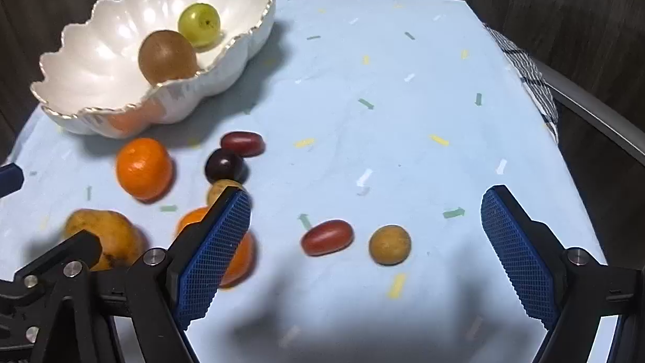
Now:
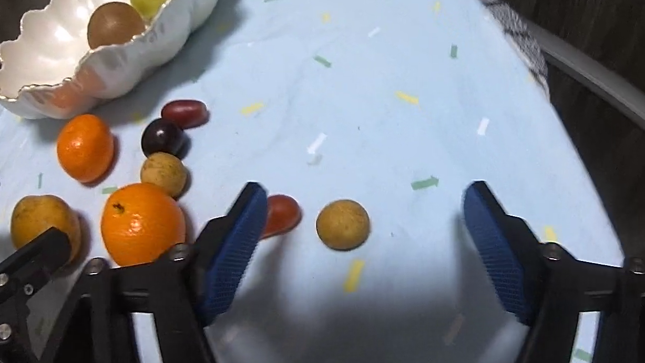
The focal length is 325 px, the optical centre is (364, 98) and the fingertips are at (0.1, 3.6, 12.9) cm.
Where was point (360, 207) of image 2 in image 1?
[405, 232]
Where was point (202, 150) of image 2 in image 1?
[261, 178]
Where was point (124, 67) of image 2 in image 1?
[185, 98]
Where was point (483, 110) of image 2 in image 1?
[502, 152]
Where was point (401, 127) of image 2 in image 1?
[435, 165]
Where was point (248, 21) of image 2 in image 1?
[293, 57]
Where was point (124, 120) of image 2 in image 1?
[179, 144]
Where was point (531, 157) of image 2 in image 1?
[539, 193]
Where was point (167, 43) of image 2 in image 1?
[226, 77]
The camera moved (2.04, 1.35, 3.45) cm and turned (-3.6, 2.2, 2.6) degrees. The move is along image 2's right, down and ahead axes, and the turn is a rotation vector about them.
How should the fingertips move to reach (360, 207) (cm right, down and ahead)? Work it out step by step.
Match in image 1: (405, 232)
Lens distortion: too large to triangulate
Depth ≈ 13.4 cm
Right of the camera ≈ -0.2 cm
Down from the camera ≈ 4.7 cm
Offset = (right, down, depth) − fingertips = (-0.2, 4.7, 13.4) − (0.1, 3.6, 12.9) = (-0.3, 1.1, 0.5) cm
Between the fingers? maybe
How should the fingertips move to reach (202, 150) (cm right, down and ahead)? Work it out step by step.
Match in image 1: (261, 178)
Lens distortion: too large to triangulate
Depth ≈ 17.5 cm
Right of the camera ≈ -9.7 cm
Down from the camera ≈ 3.1 cm
Offset = (right, down, depth) − fingertips = (-9.7, 3.1, 17.5) − (0.1, 3.6, 12.9) = (-9.8, -0.5, 4.6) cm
Between the fingers? no
